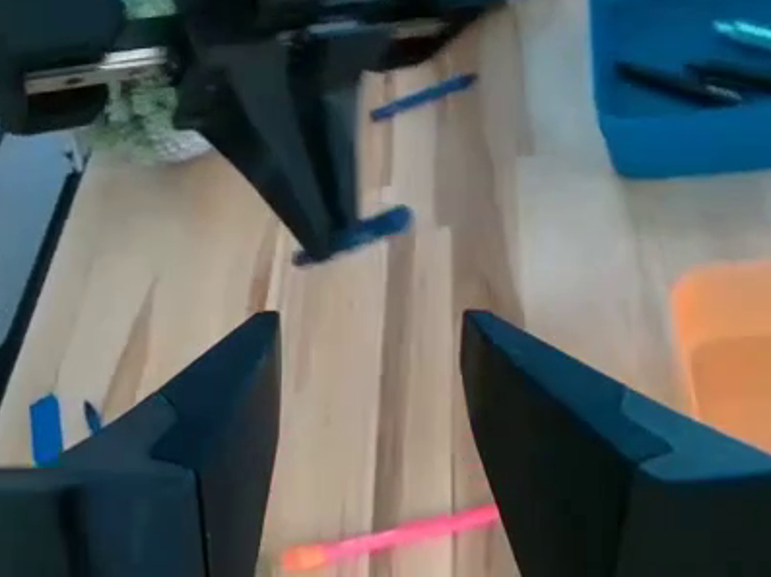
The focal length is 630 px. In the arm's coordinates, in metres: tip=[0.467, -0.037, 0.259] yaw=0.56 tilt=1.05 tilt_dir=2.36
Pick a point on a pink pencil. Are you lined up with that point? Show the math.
Pink pencil: at (352, 546)
Going straight down, the gripper lands at: (543, 567)
Error right in the picture ≈ -0.098 m
Error up in the picture ≈ 0.015 m
Picture right, in the arm's axes = (cos(yaw), sin(yaw)) = (cos(0.56), sin(0.56)) = (0.847, 0.531)
Picture up, in the arm's axes = (-sin(yaw), cos(yaw)) = (-0.531, 0.847)
Move = error right * picture right + error up * picture up = -0.098 * (0.847, 0.531) + 0.015 * (-0.531, 0.847) = (-0.091, -0.039) m
Target = tip + move = (0.467, -0.037) + (-0.091, -0.039) = (0.376, -0.076) m
Distance to move = sqrt((-0.091)^2 + (-0.039)^2) = 0.099 m
Lined up (within 0.02 m)? 0.099 >= 0.02, so no
